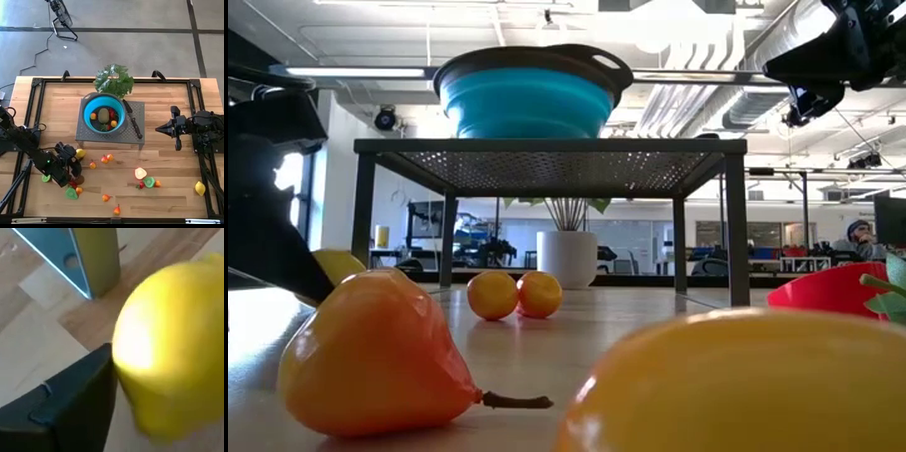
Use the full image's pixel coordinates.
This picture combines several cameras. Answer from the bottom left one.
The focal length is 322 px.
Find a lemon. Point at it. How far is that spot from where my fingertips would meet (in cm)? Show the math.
Where the fingertips would meet: pixel (188, 360), depth ≈ 11.0 cm
Lemon: pixel (188, 346), depth ≈ 7.8 cm
Forward = object depth - fingertip depth = 7.8 - 11.0 = -3.2 cm
Right of the fingertips ≈ -0.3 cm
Down from the fingertips ≈ -0.9 cm
Total distance = √(forward² + right² + down²) = √((-3.2)² + (-0.3)² + (-0.9)²) = 3.3 cm
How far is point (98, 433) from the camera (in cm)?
8.3
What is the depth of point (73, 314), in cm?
12.1
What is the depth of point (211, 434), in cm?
10.6
